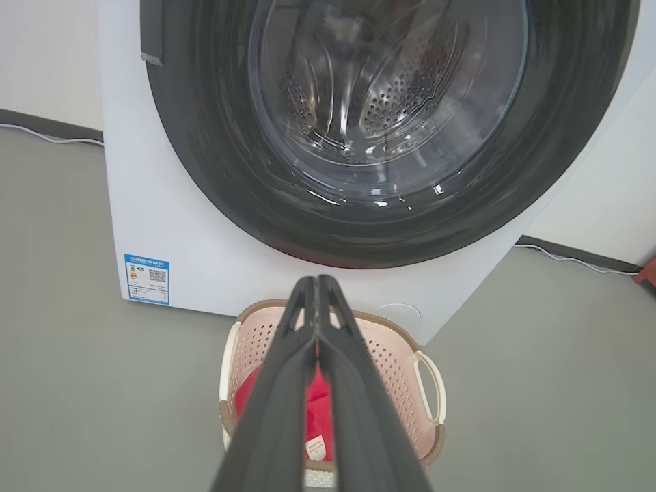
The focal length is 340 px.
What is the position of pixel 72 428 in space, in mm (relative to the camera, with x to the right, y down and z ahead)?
(-354, 254, 441)

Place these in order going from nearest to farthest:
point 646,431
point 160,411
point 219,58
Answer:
point 219,58
point 160,411
point 646,431

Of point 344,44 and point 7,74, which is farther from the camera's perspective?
point 7,74

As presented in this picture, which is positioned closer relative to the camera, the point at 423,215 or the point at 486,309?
the point at 423,215

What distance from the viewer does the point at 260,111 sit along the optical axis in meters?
0.389

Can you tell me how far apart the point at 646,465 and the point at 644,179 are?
84.4 cm

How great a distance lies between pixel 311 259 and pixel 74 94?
0.935 metres

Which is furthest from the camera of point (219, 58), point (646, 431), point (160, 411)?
point (646, 431)

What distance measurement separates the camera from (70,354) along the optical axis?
0.508 metres

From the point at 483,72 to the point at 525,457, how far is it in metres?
0.662

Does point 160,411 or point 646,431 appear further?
point 646,431

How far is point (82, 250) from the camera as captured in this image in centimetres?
65.8

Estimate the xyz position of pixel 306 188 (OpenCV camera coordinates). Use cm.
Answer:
(-3.0, -7.7, 44.1)

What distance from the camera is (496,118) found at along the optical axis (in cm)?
38.9

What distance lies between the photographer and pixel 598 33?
0.309 m

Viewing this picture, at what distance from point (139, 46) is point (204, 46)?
74 mm

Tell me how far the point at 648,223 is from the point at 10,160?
2.020 m

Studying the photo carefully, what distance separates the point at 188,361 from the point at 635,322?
1.323 meters

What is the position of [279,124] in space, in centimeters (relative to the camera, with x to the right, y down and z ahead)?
(-6.2, -15.4, 40.8)

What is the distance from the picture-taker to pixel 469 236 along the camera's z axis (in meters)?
0.467

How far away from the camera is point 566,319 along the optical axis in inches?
37.83

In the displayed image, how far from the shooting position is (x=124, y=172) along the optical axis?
42.5 centimetres

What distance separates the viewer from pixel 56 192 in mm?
752
